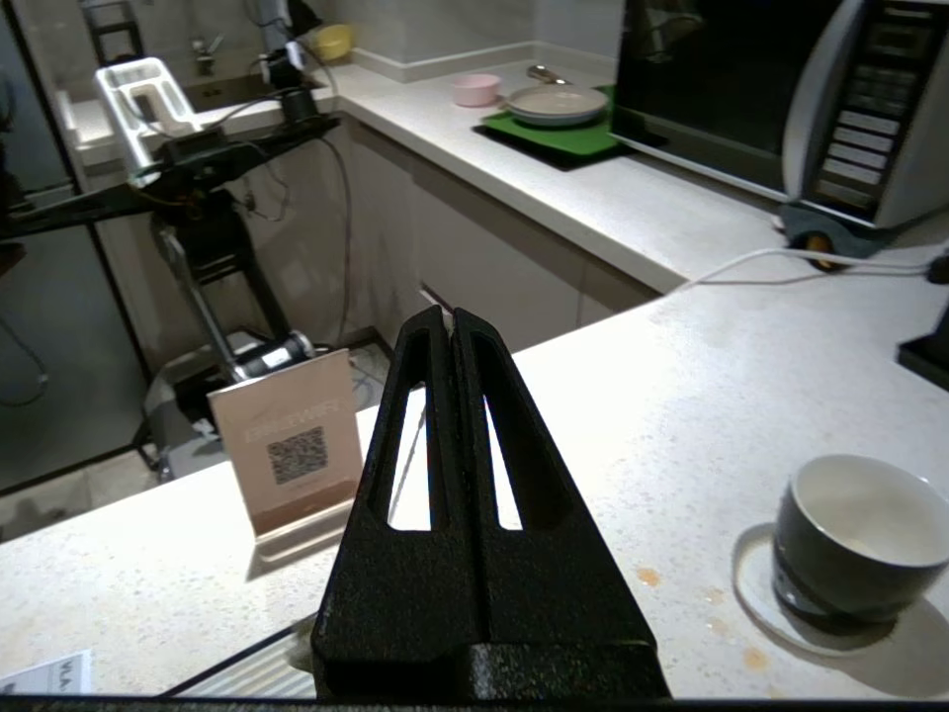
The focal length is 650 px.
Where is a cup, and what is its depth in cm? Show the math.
Location: (868, 530)
Edge pixels: (828, 629), (893, 466)
Apparent size = sqrt((893 - 828)**2 + (629 - 466)**2) = 175 px
Physical size ~ 11.5 cm
Depth = focal length * physical size / apparent size = 650 * 11.5 / 175 = 42.7 cm
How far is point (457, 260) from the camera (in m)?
1.384
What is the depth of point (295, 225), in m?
1.728
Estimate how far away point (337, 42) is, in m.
1.856
